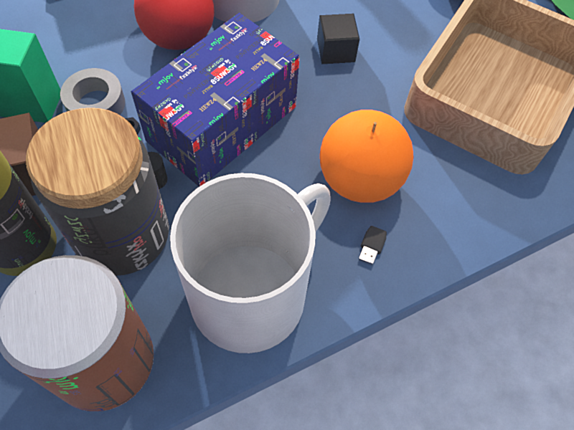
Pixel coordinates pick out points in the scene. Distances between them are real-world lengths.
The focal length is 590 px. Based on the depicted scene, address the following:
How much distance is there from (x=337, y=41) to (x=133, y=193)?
0.877 feet

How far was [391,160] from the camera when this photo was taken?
0.454m

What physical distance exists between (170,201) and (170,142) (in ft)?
0.169

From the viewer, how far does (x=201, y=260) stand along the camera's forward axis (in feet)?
1.498

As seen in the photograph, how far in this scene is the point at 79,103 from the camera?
1.716 feet

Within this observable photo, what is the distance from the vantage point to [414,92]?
0.522 metres

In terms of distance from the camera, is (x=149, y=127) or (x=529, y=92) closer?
(x=149, y=127)

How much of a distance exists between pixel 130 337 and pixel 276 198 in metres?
0.129

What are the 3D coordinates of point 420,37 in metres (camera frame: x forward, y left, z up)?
(0.601, -0.136, 0.180)

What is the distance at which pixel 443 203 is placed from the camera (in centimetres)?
51.0

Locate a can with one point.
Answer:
(75, 333)

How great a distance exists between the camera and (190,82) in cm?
47.5

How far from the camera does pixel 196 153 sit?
46.4 cm

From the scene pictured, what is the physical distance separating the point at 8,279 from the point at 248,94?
237 millimetres

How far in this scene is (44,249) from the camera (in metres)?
0.460

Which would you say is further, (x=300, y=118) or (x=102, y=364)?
(x=300, y=118)

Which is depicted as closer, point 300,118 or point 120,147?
point 120,147

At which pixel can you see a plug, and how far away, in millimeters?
(372, 244), 480 millimeters

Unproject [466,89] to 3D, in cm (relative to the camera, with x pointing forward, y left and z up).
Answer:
(56.7, -17.1, 12.0)
